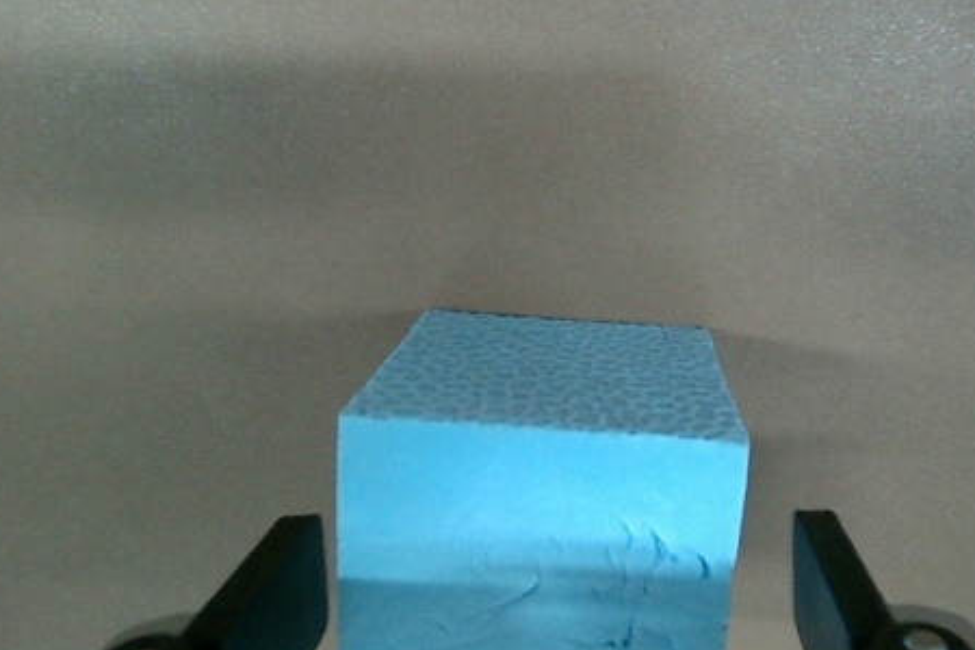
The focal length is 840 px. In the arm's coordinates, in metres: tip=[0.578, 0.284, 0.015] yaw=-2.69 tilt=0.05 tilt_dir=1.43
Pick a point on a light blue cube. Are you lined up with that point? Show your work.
Light blue cube: pixel (544, 570)
Where the gripper would land: (559, 531)
Error right in the picture ~ 0.002 m
Error up in the picture ~ 0.016 m, ignoring height (the point only appears below the landing spot because of the viewpoint)
Picture right, in the arm's axes = (cos(yaw), sin(yaw)) = (cos(-2.69), sin(-2.69)) = (-0.900, -0.436)
Picture up, in the arm's axes = (-sin(yaw), cos(yaw)) = (0.436, -0.900)
Move = error right * picture right + error up * picture up = 0.002 * (-0.900, -0.436) + 0.016 * (0.436, -0.900) = (0.005, -0.015) m
Goal = tip + move = (0.578, 0.284) + (0.005, -0.015) = (0.583, 0.269) m
Length of the move = sqrt(0.005**2 + (-0.015)**2) = 0.016 m
Lined up (within 0.02 m)? 0.016 < 0.02, so yes
